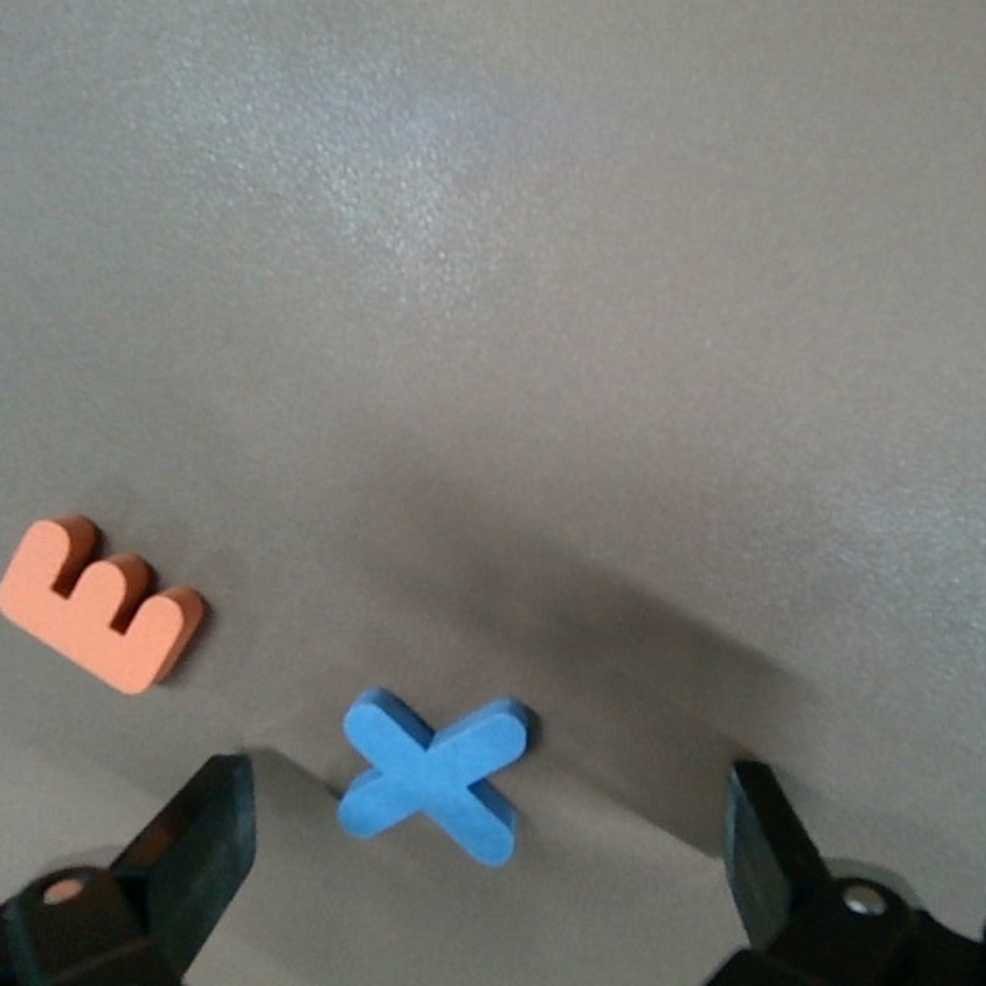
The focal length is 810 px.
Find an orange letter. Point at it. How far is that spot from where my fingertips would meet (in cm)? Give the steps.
Where the fingertips would meet: pixel (490, 800), depth ≈ 16.4 cm
Orange letter: pixel (73, 610), depth ≈ 14.0 cm
Forward = object depth - fingertip depth = 14.0 - 16.4 = -2.4 cm
Right of the fingertips ≈ -7.1 cm
Down from the fingertips ≈ -4.2 cm
Distance = sqrt(forward^2 + right^2 + down^2) = sqrt((-2.4)^2 + (-7.1)^2 + (-4.2)^2) = 8.6 cm
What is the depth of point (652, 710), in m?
0.144
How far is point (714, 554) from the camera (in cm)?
13.8
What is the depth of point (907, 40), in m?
0.122
